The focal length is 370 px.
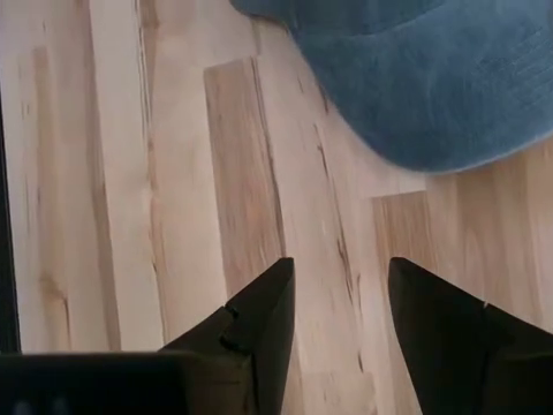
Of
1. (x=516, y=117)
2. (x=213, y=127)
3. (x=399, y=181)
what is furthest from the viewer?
(x=213, y=127)

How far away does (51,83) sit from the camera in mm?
302

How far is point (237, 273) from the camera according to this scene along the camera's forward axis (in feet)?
0.802

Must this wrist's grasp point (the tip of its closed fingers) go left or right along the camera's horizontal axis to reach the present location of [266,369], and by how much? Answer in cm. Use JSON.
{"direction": "left", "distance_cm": 2.2}

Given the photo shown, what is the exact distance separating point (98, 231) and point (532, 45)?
0.286 meters

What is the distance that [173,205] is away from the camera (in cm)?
26.2

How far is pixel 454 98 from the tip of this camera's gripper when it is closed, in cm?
11.2

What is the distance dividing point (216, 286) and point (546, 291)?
0.629 ft

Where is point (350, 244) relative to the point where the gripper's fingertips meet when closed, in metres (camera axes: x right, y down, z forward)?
(0.024, 0.003, 0.111)

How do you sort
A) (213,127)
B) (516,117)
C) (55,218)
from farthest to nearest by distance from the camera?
1. (55,218)
2. (213,127)
3. (516,117)

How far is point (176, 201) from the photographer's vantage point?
261mm

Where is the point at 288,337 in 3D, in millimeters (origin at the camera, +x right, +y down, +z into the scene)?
(3, 32, 92)

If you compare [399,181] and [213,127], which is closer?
[399,181]

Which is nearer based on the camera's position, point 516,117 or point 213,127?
point 516,117

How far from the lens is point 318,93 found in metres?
0.227

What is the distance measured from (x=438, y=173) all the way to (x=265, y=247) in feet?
0.366

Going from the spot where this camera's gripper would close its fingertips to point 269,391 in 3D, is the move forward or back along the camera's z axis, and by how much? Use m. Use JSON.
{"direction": "back", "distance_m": 0.037}

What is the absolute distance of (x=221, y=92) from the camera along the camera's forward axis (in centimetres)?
25.1

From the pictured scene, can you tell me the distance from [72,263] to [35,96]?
0.440ft

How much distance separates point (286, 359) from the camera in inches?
3.52

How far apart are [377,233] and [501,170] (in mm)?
75

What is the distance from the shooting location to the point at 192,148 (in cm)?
25.8

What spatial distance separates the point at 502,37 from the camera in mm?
152

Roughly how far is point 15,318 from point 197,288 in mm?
166

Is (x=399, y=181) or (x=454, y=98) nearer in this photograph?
(x=454, y=98)

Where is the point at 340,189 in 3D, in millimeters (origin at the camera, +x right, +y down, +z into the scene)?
(38, -11, 222)

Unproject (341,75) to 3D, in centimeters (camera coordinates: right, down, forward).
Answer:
(3.7, -7.4, 20.7)
